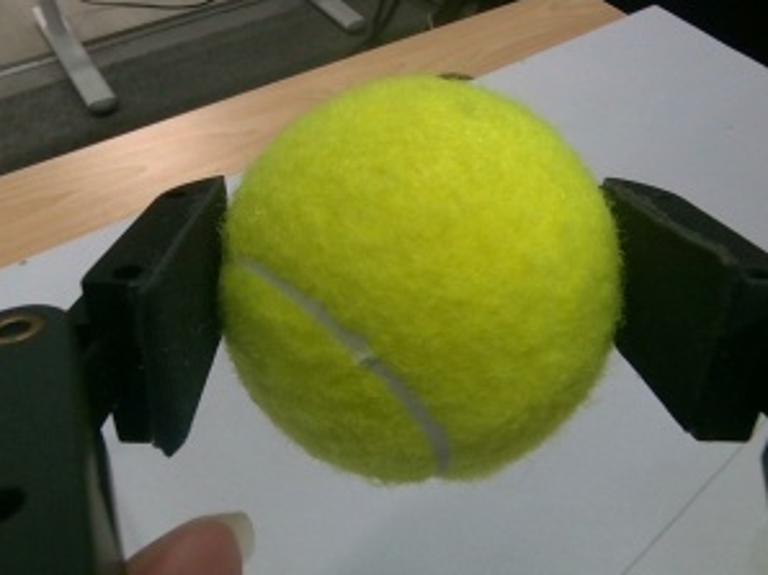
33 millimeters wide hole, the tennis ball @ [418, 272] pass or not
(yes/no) No.
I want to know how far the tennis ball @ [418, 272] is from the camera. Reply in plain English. From the lens, the tennis ball @ [418, 272] is about 80 millimeters away.
